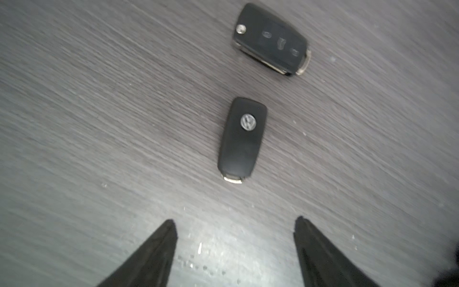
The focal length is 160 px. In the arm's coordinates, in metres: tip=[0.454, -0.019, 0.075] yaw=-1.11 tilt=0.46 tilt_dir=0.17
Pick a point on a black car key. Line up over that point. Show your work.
Black car key: pixel (244, 127)
Spot straight below the gripper: (224, 195)
Gap right in the image: about 0.015 m
Gap up in the image: about 0.059 m
Image right, in the arm's axes = (cos(yaw), sin(yaw)) = (cos(-1.11), sin(-1.11)) = (0.445, -0.896)
Image up, in the arm's axes = (-sin(yaw), cos(yaw)) = (0.896, 0.445)
Move = gap right * image right + gap up * image up = 0.015 * (0.445, -0.896) + 0.059 * (0.896, 0.445) = (0.060, 0.013) m
Target = tip + move = (0.454, -0.019) + (0.060, 0.013) = (0.514, -0.006) m
Length of the move = sqrt(0.060^2 + 0.013^2) = 0.061 m
Lined up before the move (within 0.02 m)? 0.061 >= 0.02, so no
